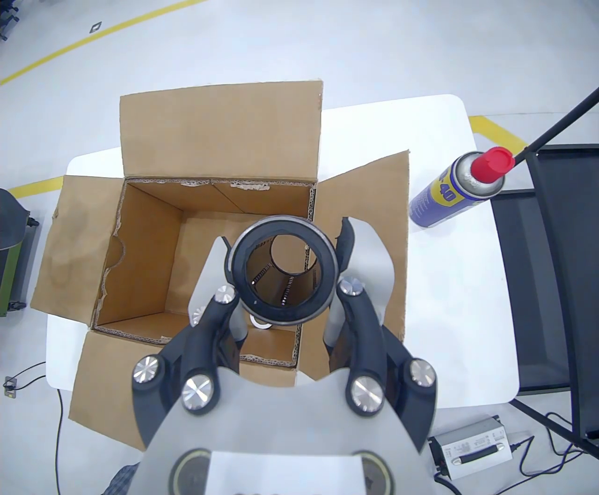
Operator: Depth to the white desk @ <449, 300>, please. Answer in cm.
Robot: Approximately 37.8 cm
Operator: At what distance from the camera does the metal sleeve @ <285, 313> appear? Answer in cm.
Robot: Approximately 9.3 cm
Operator: Would you say pixel <140, 231> is behind the red-capped spray can @ <444, 189>, depth-wise, from the camera's view? True or false?
Robot: True
Operator: I'd like the distance from the camera to pixel <460, 371>. Answer in cm.
Robot: Approximately 35.5 cm
Operator: Looking at this photo, what's the depth of pixel <313, 236>? Answer in cm.
Robot: Approximately 9.4 cm
Operator: Determine the additional camera distance of pixel <453, 282> over pixel <110, 281>. Answer in cm.
Robot: Approximately 5.7 cm
Operator: Compute the depth of pixel <138, 99> in camera coordinates. Answer in cm.
Robot: Approximately 30.5 cm
Operator: dist the metal sleeve @ <285, 313> to pixel <453, 282>? Answer in cm.
Robot: Approximately 41.7 cm
